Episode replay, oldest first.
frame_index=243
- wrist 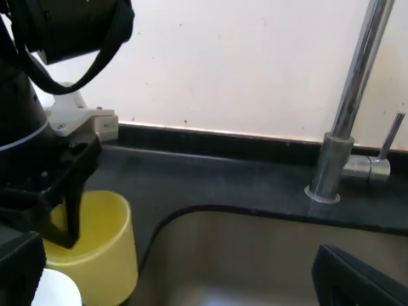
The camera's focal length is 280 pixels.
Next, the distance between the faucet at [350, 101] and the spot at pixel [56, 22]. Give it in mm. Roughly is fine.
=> approx 348mm
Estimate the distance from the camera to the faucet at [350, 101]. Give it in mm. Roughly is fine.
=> It's 371mm away.
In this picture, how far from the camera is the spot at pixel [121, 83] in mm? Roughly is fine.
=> Estimated at 493mm.
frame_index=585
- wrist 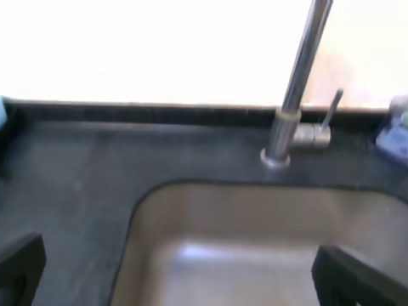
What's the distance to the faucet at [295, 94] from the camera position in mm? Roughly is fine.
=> Looks like 409mm.
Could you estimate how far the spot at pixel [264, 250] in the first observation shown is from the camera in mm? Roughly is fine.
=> Around 384mm.
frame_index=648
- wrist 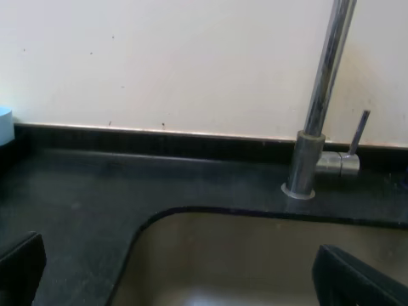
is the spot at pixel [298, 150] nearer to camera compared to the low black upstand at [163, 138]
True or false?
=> True.
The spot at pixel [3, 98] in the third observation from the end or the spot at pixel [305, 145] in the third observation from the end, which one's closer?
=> I'd say the spot at pixel [3, 98] in the third observation from the end.
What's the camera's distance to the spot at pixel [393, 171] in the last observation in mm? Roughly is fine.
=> 527mm, roughly.
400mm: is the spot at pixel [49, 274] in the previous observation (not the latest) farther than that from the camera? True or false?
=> False.
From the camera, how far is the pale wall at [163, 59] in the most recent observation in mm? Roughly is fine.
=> Somewhere near 460mm.
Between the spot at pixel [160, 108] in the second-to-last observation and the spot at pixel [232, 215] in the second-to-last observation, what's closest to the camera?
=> The spot at pixel [232, 215] in the second-to-last observation is nearer.
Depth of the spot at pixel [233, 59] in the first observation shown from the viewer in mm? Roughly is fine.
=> Estimated at 458mm.
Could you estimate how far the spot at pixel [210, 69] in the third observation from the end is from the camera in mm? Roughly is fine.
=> That's 468mm.
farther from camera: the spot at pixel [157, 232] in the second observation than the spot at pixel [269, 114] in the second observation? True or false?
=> False.
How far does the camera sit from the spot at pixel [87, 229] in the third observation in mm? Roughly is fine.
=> Maybe 338mm.
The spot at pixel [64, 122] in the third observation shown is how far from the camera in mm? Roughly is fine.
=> 514mm, roughly.
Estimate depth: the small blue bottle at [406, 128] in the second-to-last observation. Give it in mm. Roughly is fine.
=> Depth: 467mm.
